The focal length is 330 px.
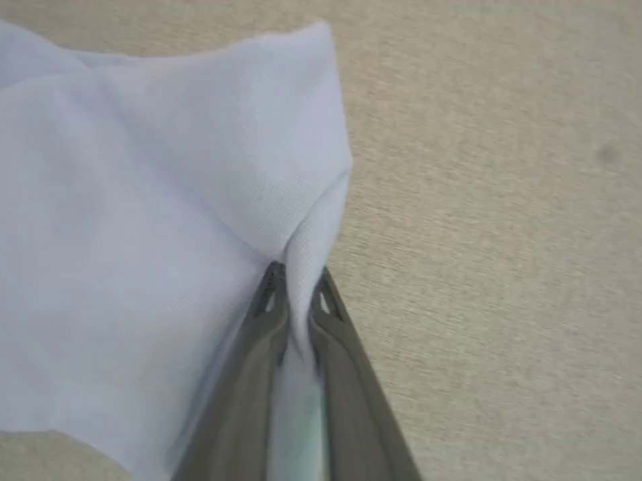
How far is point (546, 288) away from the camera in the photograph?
0.18 metres

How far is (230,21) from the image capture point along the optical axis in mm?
157

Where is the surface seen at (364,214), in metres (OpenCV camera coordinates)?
(0.020, -0.013, 0.160)

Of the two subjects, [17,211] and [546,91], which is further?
[546,91]

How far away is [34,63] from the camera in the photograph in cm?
13.2

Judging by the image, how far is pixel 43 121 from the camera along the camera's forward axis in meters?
0.13

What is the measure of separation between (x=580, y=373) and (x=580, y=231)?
0.235 feet

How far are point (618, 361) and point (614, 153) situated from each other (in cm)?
10.8

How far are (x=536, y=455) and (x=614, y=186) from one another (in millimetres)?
144

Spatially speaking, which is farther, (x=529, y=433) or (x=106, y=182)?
(x=529, y=433)

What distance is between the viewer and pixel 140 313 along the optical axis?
0.12 m

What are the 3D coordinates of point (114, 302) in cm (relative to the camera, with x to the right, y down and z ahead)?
(-8.4, 2.6, 12.7)

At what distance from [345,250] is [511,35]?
0.483 ft

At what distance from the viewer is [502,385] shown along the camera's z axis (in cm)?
16.9

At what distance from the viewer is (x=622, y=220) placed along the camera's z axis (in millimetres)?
185

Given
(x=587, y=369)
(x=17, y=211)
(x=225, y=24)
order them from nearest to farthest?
(x=17, y=211) < (x=225, y=24) < (x=587, y=369)

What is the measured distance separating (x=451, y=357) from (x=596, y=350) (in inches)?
3.11

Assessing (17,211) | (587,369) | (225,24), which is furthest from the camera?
(587,369)

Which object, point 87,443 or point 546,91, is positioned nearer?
point 87,443

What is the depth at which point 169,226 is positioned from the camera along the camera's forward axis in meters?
0.13

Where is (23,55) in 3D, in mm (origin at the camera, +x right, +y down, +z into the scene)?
(-135, -84, 131)

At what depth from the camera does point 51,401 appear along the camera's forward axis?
125 mm
